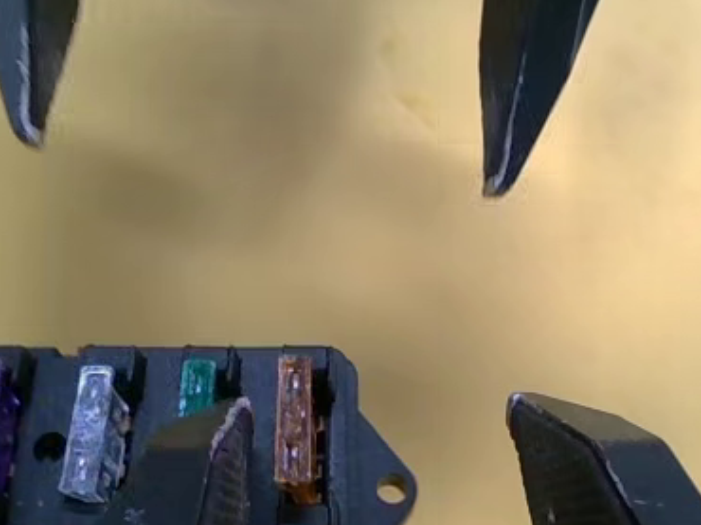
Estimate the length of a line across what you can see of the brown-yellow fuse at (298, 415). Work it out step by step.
Real size ≈ 2.2 cm
Edges: (298, 357), (298, 501)
Apparent size = 501 - 357 = 144 px
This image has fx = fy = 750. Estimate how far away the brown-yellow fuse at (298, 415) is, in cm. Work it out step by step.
Distance = focal length × real size / apparent size = 750 × 2.2 / 144 = 11.5 cm
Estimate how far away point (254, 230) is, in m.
0.169
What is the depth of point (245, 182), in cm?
17.4
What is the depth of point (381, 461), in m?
0.132
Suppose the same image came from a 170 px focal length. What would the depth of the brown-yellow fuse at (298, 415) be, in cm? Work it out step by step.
Distance = focal length × real size / apparent size = 170 × 2.2 / 144 = 2.6 cm
